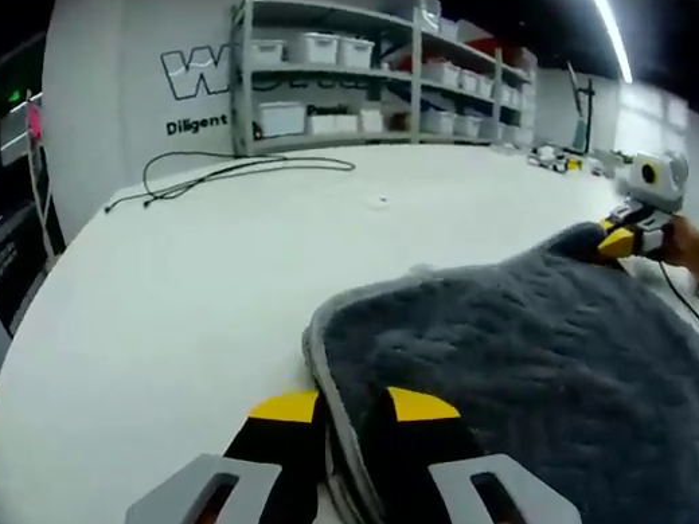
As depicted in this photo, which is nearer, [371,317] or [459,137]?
[371,317]

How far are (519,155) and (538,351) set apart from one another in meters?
1.44

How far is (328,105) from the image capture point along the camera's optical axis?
99.17 inches

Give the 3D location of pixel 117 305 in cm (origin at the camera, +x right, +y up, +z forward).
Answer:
(-19.4, -3.5, 17.8)

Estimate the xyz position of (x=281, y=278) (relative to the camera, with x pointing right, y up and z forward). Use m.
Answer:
(-0.053, -0.013, 0.218)

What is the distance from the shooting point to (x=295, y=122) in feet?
6.86

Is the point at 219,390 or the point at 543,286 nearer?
the point at 219,390

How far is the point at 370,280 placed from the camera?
215 mm

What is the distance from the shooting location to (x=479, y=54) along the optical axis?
7.884 feet

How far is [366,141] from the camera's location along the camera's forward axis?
273.2 cm

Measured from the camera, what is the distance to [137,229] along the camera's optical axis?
32.7cm

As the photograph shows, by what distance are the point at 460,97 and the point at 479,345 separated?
4.05 metres

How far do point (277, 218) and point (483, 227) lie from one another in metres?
0.25

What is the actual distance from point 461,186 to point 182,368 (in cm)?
51.2

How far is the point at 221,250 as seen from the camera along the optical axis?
26.0cm

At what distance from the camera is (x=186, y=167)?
206.3cm

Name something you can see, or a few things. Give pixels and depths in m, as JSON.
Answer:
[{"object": "white table", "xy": [186, 282], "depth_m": 0.211}]

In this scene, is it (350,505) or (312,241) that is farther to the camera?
(312,241)
